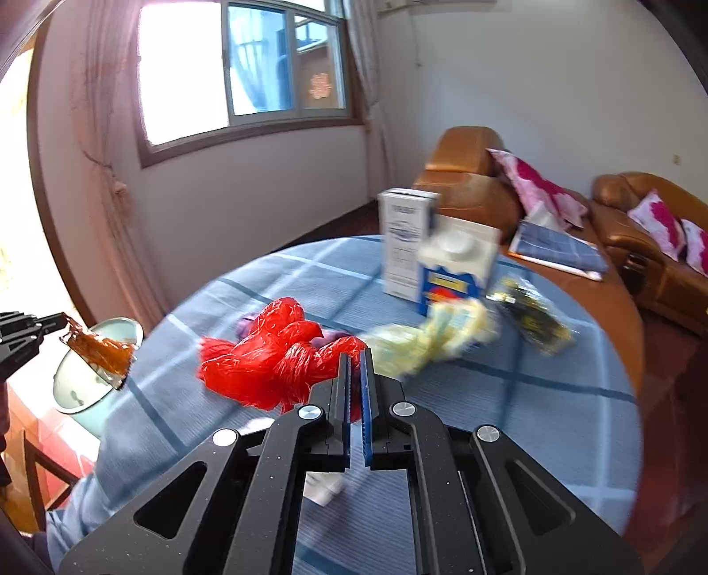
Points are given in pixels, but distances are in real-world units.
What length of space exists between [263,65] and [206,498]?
6.653 feet

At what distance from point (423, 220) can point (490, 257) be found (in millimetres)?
79

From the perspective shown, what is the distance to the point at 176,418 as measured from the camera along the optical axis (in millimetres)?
202

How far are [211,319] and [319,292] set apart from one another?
152 millimetres

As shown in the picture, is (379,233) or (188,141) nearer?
(188,141)

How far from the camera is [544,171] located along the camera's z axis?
1731 millimetres

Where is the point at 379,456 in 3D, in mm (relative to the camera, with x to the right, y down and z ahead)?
(8, 46, 65)

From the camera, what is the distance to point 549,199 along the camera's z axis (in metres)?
0.999

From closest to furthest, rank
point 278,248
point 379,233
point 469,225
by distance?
point 469,225 → point 278,248 → point 379,233

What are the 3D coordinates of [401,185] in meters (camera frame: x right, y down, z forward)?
(0.506, -1.044, 2.554)

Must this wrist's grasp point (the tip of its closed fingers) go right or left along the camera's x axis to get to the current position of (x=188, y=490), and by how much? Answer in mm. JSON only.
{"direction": "left", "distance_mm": 44}

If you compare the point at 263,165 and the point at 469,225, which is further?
the point at 263,165

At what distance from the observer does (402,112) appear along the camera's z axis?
213.4 cm

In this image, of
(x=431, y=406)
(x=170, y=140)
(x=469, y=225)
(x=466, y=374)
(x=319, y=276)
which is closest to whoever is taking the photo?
(x=431, y=406)

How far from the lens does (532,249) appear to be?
0.815m

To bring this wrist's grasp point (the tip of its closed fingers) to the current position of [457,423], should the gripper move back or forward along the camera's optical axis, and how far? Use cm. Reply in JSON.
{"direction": "forward", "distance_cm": 6.1}

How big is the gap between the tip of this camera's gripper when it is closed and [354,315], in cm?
19.6

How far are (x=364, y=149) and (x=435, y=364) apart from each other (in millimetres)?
2420

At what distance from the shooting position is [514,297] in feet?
0.957

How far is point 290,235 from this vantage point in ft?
6.061

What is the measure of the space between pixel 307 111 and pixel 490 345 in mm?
2022

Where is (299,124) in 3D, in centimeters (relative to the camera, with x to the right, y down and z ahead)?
(-34.6, -113.8, 160.6)

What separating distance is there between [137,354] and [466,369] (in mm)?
386

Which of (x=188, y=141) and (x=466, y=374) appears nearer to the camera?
(x=466, y=374)

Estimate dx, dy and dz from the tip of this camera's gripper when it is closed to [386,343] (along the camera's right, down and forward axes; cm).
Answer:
(3.0, 0.9, 9.8)

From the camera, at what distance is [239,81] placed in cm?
119.1

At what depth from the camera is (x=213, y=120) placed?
116.7 cm
